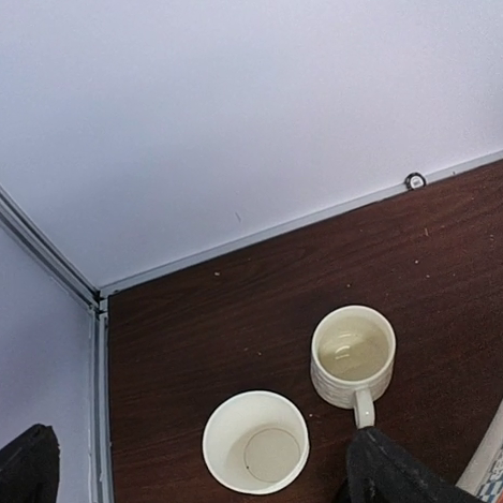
(1) left/right distance from the fingertips to the cream mug located at (354, 339)
Solution: 0.181 m right.
(2) Forward distance along the gripper's axis, fingertips to the cream mug located at (354, 339)?
Solution: About 0.267 m.
